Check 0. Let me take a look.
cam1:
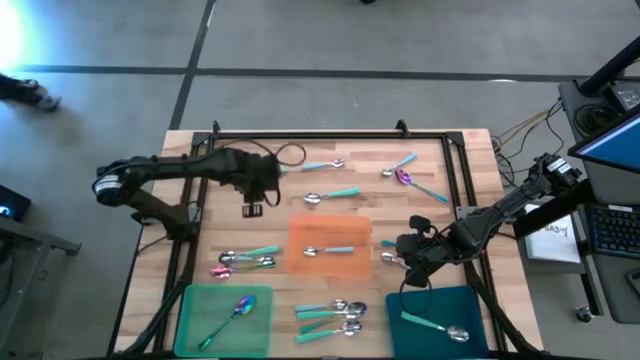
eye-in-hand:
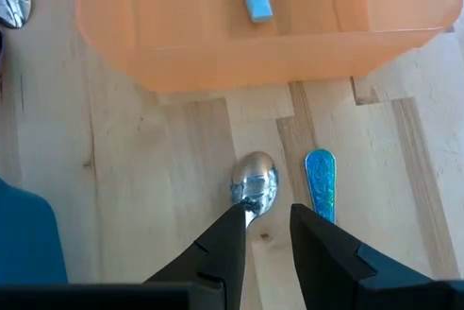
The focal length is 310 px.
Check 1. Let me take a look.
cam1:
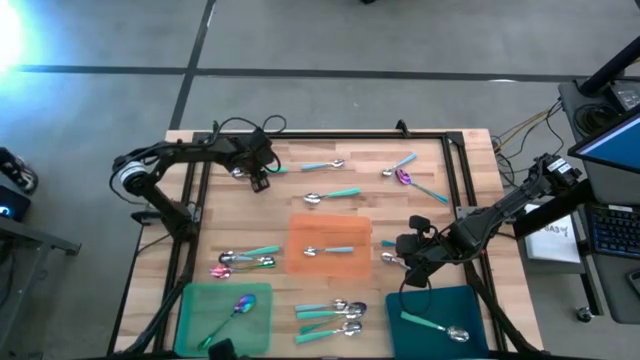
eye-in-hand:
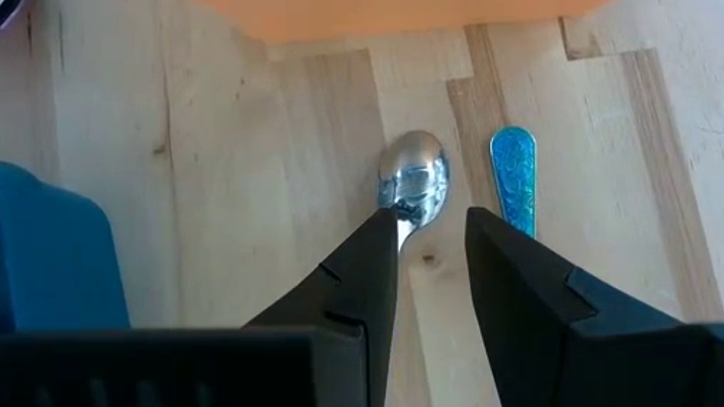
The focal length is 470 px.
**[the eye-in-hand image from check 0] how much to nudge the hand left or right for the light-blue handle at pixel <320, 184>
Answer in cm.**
right by 3.7 centimeters

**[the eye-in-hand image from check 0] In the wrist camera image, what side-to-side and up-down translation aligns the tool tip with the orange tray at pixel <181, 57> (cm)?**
left by 4.2 centimeters, up by 5.4 centimeters

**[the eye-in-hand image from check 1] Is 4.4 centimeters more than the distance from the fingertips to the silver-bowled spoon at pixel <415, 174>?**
no

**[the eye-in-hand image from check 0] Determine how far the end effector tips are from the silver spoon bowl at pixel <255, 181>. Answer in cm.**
approx. 8.6 centimeters

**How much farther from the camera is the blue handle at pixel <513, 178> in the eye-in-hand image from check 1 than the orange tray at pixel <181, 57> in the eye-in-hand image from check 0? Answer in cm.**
5.3 centimeters

